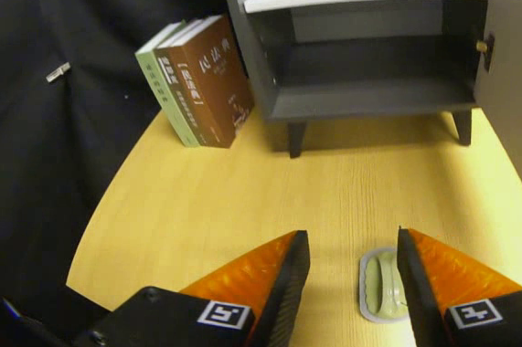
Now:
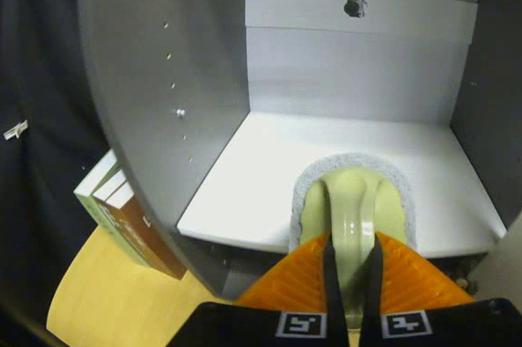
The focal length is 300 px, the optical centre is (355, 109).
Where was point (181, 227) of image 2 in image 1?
[250, 6]
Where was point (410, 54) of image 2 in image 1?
out of view
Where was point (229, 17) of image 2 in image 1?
out of view
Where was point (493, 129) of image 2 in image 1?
out of view
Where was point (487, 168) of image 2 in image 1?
out of view
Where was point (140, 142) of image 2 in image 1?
out of view
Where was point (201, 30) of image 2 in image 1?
out of view
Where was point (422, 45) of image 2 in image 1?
out of view
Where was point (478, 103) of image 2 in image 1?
out of view
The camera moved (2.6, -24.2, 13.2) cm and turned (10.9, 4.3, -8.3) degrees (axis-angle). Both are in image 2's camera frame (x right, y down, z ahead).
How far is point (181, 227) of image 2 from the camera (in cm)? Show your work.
In image 1: (250, 6)
Lens distortion: too large to triangulate
Estimated depth ≈ 24.0 cm
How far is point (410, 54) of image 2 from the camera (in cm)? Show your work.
In image 1: out of view, so can't triangulate
Estimated depth ≈ 44.4 cm
